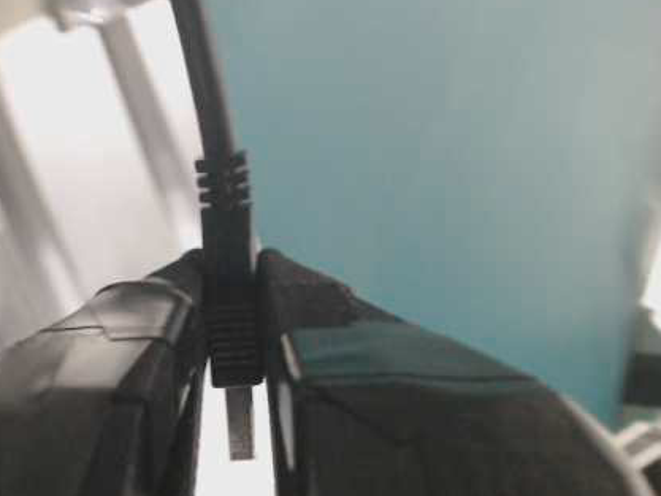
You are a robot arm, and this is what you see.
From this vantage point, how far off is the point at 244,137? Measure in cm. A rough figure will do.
approx. 23cm
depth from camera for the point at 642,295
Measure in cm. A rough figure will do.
approx. 37cm
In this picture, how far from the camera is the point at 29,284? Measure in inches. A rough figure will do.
approx. 6in
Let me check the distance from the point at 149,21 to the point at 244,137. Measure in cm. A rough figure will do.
approx. 6cm
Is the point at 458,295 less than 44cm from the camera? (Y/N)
Y
